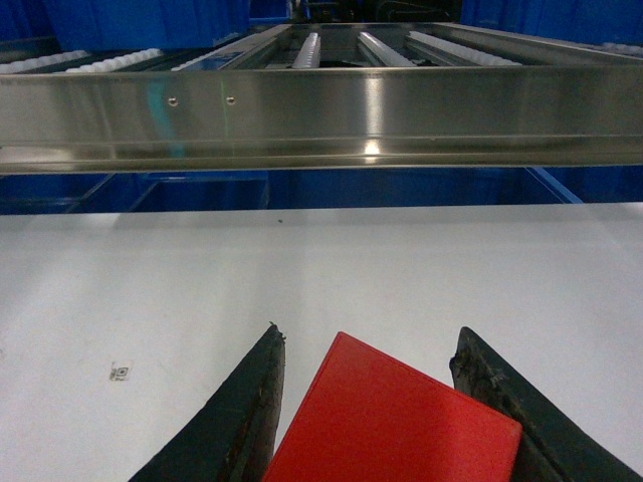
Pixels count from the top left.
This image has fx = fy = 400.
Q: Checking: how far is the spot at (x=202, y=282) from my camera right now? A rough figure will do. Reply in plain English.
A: From the viewpoint of this photo, the spot at (x=202, y=282) is 42 cm away.
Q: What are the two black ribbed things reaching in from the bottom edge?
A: Gripper fingers
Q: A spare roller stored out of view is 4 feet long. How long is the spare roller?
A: 4 feet
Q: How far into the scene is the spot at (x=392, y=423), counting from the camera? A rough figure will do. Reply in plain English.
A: Looking through the camera, the spot at (x=392, y=423) is about 7 cm away.
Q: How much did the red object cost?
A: Can't tell from the photo
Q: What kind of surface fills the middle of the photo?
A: It is a flat, plain white surface.
